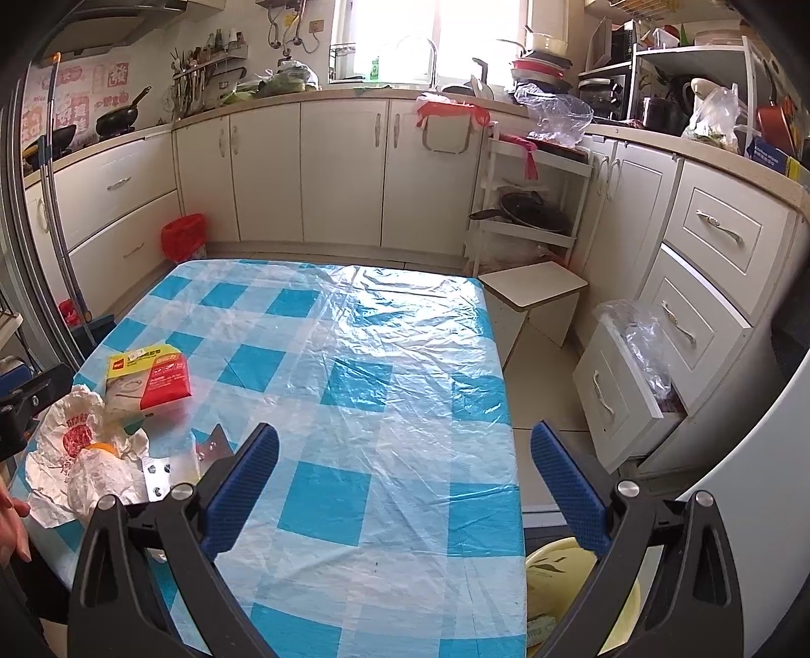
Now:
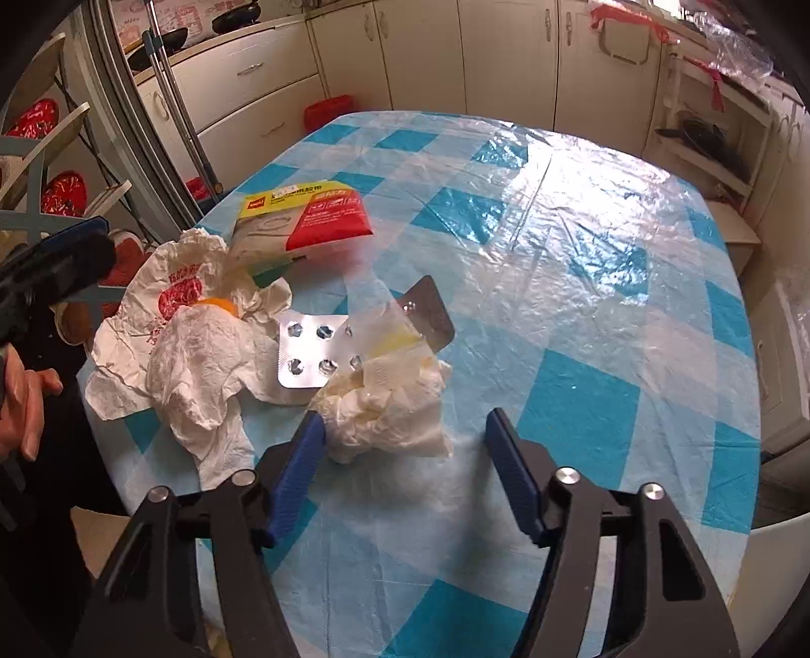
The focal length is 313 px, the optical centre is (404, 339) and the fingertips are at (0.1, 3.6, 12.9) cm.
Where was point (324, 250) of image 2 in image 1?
[163, 408]
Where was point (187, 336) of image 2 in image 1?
[91, 470]
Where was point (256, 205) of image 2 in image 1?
[118, 366]
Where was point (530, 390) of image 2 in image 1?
[288, 489]
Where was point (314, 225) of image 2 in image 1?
[156, 388]
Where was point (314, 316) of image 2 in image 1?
[161, 458]
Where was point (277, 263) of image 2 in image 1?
[136, 419]
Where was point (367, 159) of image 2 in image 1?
[193, 318]
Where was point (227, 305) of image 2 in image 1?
[111, 449]
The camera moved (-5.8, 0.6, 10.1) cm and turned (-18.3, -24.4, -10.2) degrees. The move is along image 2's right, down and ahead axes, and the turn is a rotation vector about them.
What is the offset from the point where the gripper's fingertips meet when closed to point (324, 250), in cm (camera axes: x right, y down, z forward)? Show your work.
Match in image 1: (163, 408)
Lens distortion: too large to triangulate
Estimated depth ≈ 18.2 cm
Right of the camera ≈ -4.9 cm
Down from the camera ≈ -5.5 cm
From the fingertips = (right, down, depth) - fingertips = (-4.9, -5.5, 18.2) - (0.1, 3.6, 12.9) = (-5.0, -9.1, 5.3) cm
Between the fingers? no
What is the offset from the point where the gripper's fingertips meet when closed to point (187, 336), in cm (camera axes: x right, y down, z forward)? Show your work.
Match in image 1: (91, 470)
Lens distortion: too large to triangulate
Estimated depth ≈ 13.9 cm
Right of the camera ≈ -11.8 cm
Down from the camera ≈ -0.2 cm
From the fingertips = (right, down, depth) - fingertips = (-11.8, -0.2, 13.9) - (0.1, 3.6, 12.9) = (-11.9, -3.8, 1.0) cm
Between the fingers? no
